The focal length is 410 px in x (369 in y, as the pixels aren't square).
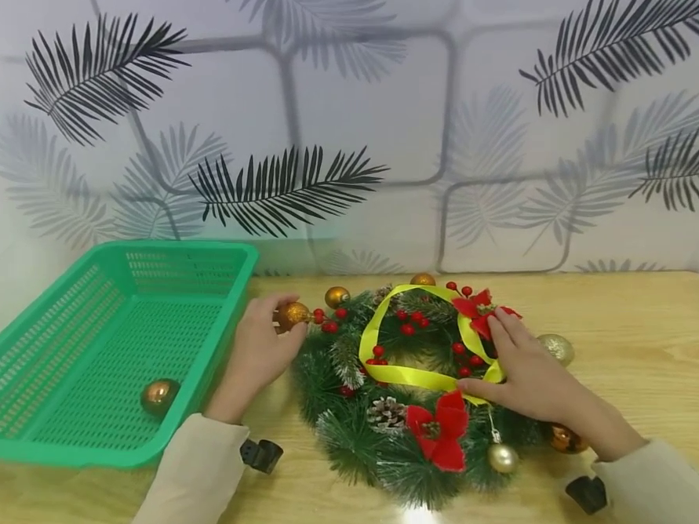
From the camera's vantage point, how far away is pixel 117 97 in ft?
1.581

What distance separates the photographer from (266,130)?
1.669 feet

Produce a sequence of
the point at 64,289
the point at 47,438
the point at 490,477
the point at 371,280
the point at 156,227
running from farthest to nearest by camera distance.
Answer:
the point at 371,280, the point at 156,227, the point at 64,289, the point at 47,438, the point at 490,477

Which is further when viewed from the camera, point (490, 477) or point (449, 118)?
point (449, 118)

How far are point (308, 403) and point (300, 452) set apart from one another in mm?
56

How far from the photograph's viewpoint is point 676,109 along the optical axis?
49.5 centimetres

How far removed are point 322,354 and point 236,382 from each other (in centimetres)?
13.2

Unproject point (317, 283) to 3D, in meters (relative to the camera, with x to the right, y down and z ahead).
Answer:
(-0.054, 0.039, 0.678)

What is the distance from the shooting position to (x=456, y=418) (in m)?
0.393

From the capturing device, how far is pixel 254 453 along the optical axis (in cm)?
36.1

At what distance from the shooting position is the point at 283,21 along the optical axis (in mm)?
431

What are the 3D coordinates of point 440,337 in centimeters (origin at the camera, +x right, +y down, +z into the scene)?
(12.0, 10.9, 53.5)

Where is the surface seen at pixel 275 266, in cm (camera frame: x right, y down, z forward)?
(-12.6, 0.8, 68.2)

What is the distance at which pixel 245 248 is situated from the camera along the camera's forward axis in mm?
595

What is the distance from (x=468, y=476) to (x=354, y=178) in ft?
1.302

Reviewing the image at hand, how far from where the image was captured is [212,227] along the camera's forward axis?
0.600 metres

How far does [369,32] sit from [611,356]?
21.01 inches

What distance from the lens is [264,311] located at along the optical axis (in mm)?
420

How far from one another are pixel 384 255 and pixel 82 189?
462mm

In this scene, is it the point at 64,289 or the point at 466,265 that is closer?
the point at 64,289

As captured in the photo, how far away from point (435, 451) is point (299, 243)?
0.358m

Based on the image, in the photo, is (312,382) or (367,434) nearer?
(367,434)

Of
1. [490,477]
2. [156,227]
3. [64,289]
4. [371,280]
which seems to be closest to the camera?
[490,477]
